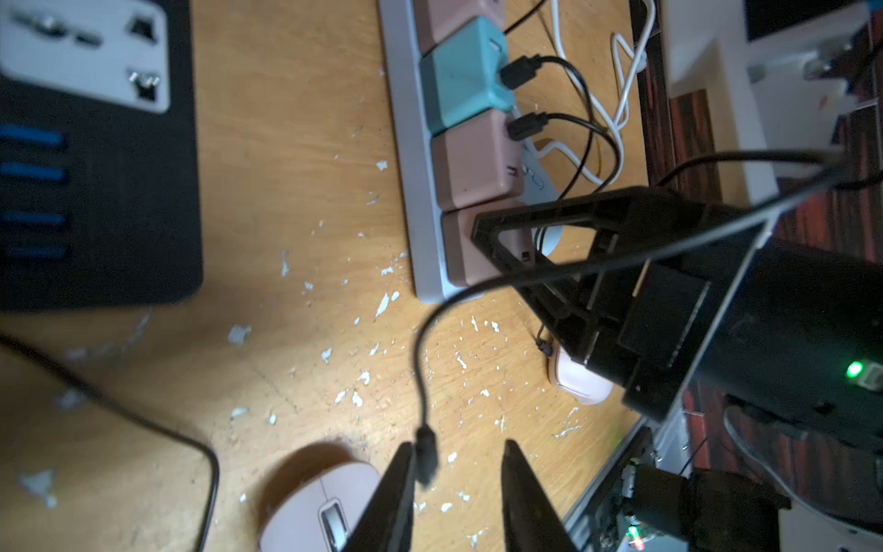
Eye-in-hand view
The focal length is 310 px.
left/right shift for the pale grey-blue power strip (metres; positive means right) = -0.011
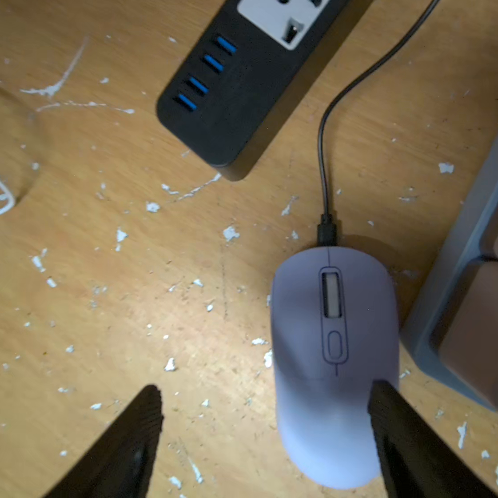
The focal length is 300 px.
left/right shift for the wireless mouse at 334,310 (metres; count right as positive) = 0.028
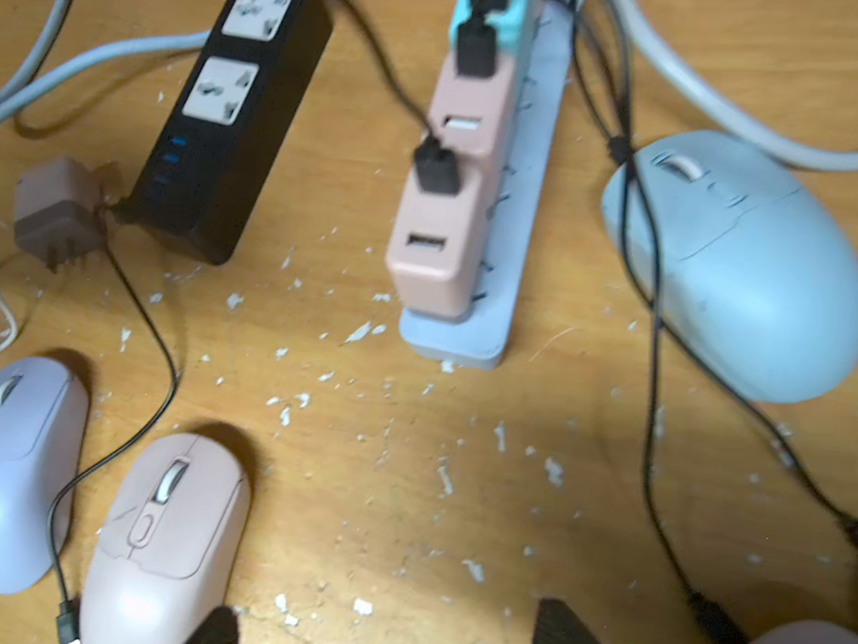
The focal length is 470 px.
left/right shift for the lavender plastic mouse at 13,460 (metres; positive means right) = -0.178
